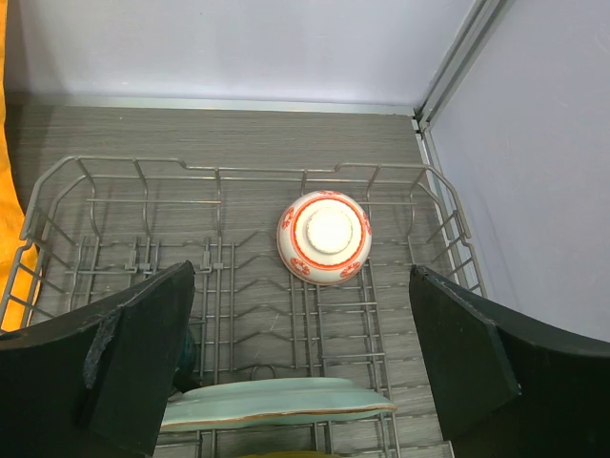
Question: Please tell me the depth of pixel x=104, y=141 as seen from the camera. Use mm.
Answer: Around 499 millimeters.

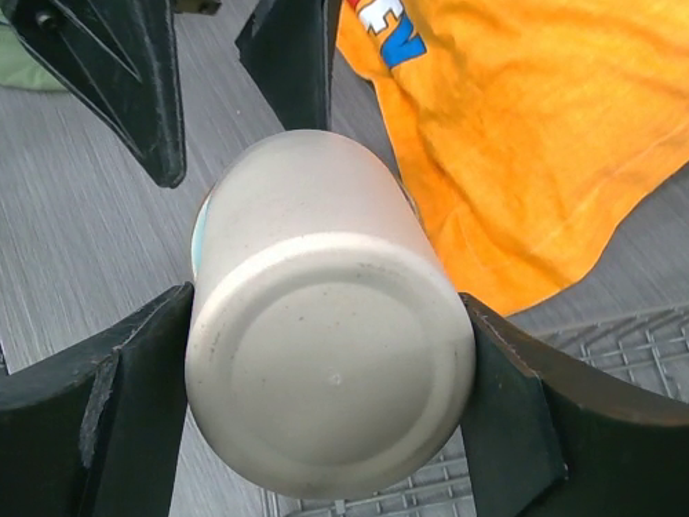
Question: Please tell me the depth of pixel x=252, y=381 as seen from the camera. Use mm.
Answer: Around 110 millimeters.

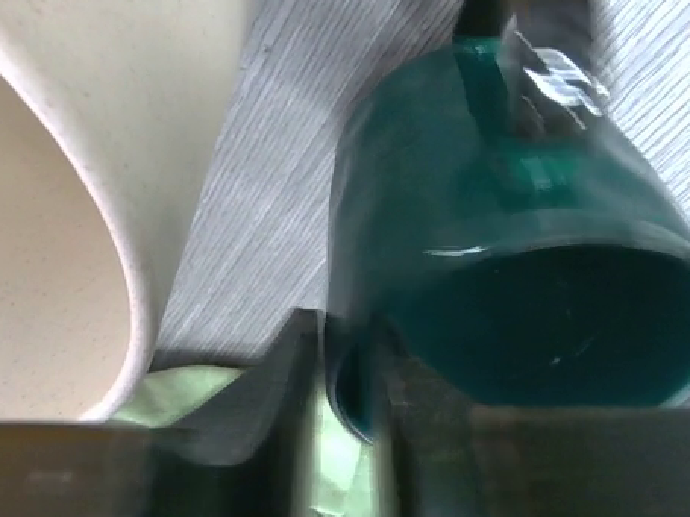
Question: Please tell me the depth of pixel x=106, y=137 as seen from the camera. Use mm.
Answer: Around 66 millimeters.

